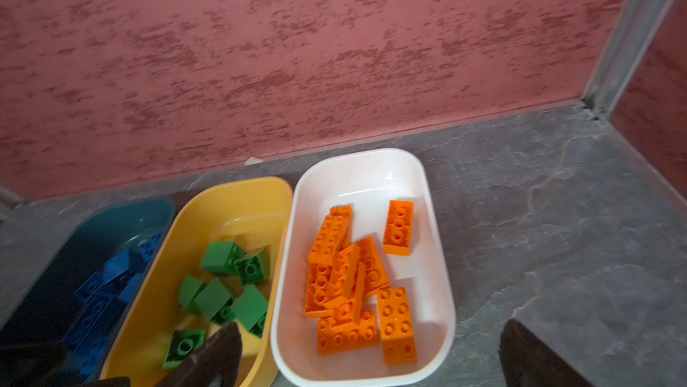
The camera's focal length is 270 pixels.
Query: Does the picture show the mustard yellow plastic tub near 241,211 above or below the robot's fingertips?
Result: above
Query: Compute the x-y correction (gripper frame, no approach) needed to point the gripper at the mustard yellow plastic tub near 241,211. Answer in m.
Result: left 0.185 m and down 0.124 m
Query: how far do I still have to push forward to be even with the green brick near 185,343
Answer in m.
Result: 0.131 m
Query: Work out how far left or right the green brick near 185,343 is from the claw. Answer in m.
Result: left 0.199 m
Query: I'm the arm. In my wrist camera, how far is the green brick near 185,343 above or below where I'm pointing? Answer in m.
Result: down 0.190 m
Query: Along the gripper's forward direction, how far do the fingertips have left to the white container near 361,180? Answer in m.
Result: 0.284 m
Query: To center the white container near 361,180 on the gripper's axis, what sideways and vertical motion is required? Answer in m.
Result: left 0.003 m and down 0.076 m
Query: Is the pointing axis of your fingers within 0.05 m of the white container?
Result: no
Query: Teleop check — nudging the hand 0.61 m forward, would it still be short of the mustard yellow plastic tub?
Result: no
